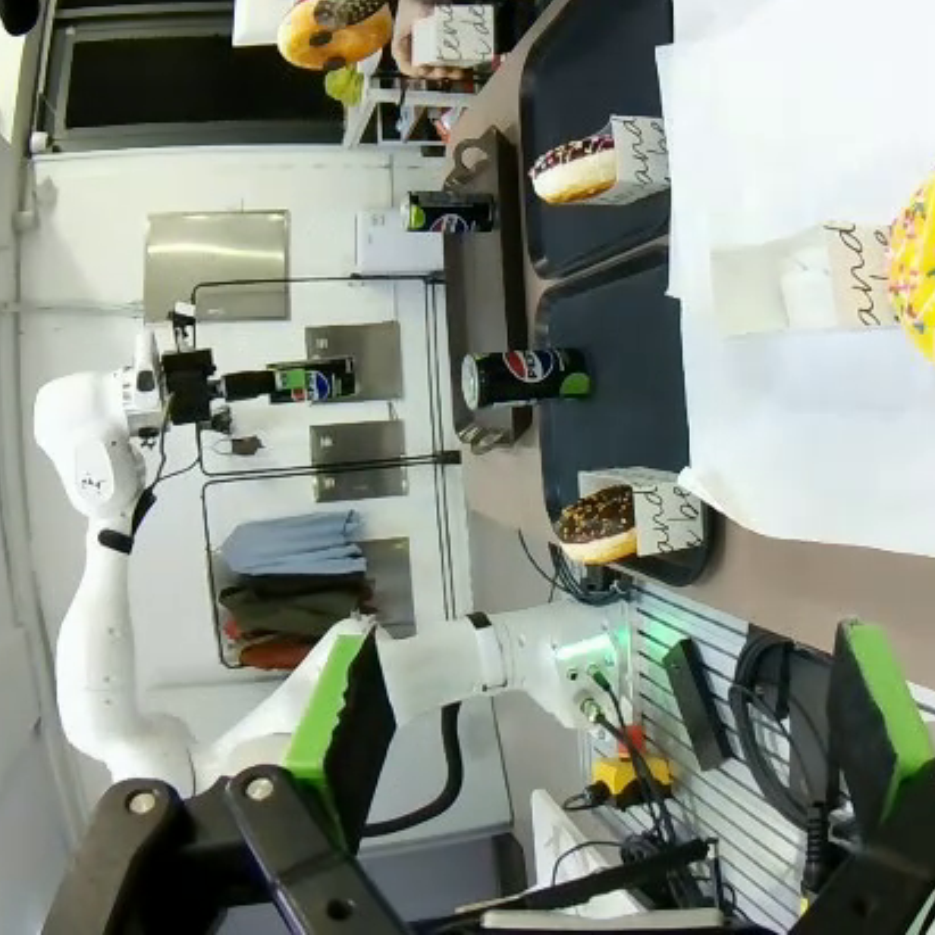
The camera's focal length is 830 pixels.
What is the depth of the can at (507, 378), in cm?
71.7
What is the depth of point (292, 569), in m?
3.09
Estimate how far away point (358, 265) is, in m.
3.24
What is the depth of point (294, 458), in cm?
315.2
